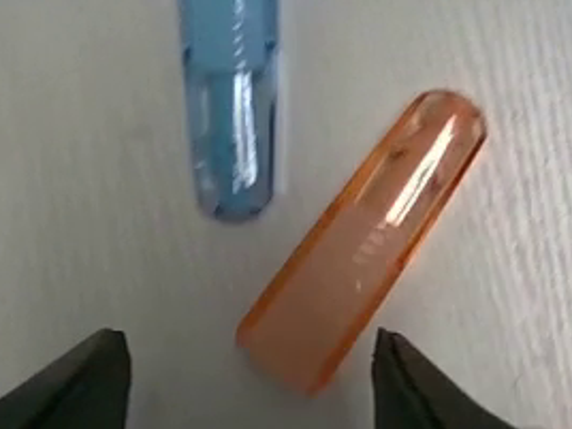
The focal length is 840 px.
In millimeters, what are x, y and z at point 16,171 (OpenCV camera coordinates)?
(-75, -12, 232)

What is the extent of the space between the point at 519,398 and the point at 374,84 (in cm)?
8.9

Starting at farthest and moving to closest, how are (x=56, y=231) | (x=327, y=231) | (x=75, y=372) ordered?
(x=56, y=231)
(x=327, y=231)
(x=75, y=372)

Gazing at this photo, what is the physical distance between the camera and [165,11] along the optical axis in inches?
9.01

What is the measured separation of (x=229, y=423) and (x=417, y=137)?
90 mm

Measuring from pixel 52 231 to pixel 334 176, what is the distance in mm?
79

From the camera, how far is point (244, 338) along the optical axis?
211 millimetres

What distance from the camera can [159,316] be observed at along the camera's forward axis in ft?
0.738

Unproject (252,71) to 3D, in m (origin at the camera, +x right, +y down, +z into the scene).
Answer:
(-0.008, -0.036, 0.213)

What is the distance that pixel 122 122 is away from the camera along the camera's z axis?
22.9 cm

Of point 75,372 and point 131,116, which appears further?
point 131,116

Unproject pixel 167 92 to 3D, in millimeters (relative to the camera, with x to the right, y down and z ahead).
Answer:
(-32, -33, 228)

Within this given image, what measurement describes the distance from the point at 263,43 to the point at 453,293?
0.080m

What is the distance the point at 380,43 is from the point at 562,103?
0.049 m

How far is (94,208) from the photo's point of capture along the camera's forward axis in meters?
0.229

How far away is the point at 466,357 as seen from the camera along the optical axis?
0.214 metres

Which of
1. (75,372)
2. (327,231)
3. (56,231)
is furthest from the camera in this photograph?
(56,231)

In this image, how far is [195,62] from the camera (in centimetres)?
21.6

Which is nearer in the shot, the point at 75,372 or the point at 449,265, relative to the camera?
the point at 75,372

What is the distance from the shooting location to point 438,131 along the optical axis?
20.9 centimetres

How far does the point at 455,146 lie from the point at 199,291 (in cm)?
7.7

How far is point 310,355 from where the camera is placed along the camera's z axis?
20.7cm
